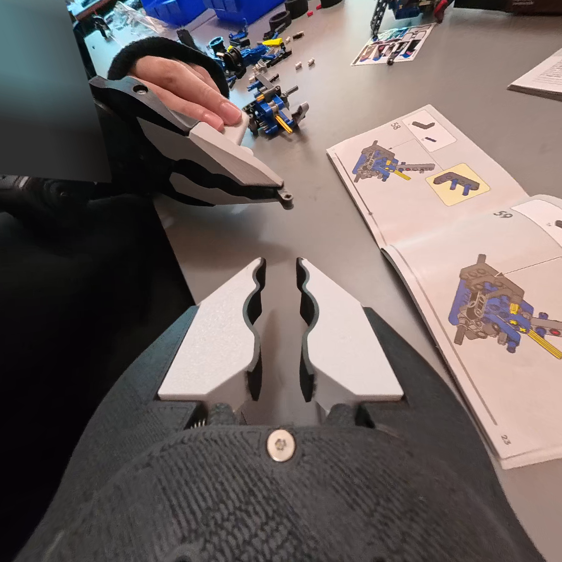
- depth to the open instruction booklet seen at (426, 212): 18.0 centimetres
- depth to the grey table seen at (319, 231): 20.5 centimetres
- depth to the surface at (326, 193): 22.4 centimetres
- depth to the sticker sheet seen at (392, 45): 30.9 centimetres
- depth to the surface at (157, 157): 18.1 centimetres
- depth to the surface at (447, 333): 13.4 centimetres
